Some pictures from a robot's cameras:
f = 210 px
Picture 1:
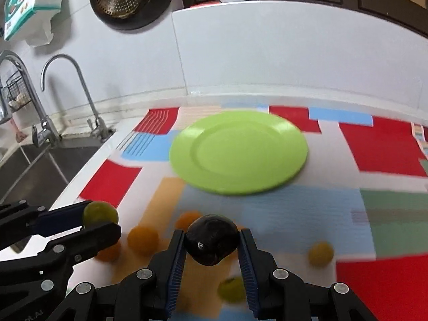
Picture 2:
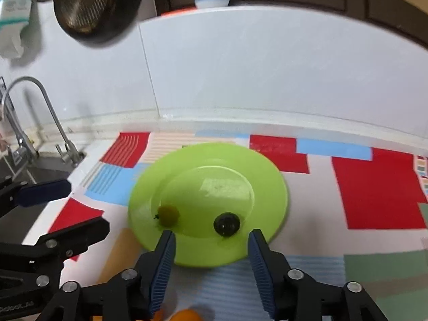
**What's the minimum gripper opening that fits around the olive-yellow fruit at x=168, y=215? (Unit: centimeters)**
About 2.8 cm, judging by the image.

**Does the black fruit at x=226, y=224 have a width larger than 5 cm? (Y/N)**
N

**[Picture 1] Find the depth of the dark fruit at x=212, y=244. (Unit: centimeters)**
I'd say 10.1 cm.

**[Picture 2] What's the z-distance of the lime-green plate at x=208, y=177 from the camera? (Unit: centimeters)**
31.7 cm.

